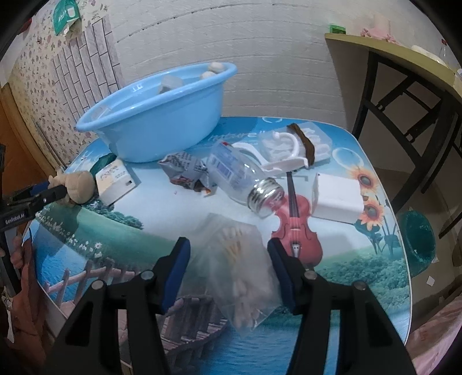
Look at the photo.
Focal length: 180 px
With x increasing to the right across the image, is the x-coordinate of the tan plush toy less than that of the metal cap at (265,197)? yes
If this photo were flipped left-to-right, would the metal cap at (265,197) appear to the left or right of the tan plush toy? left
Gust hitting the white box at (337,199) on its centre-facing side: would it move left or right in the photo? right
